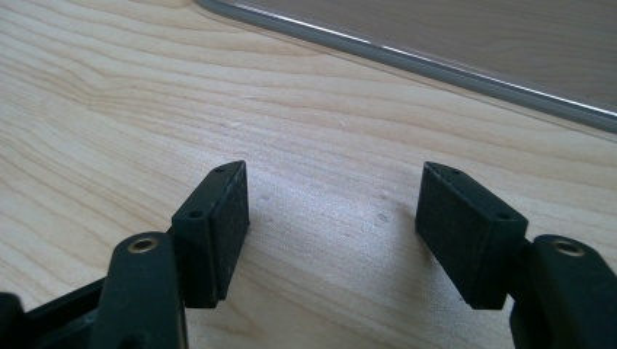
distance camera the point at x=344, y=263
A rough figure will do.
Estimated at 4 inches.

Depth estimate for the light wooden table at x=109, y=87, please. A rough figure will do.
Roughly 5 inches.

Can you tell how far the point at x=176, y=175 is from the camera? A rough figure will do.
Estimated at 5 inches.

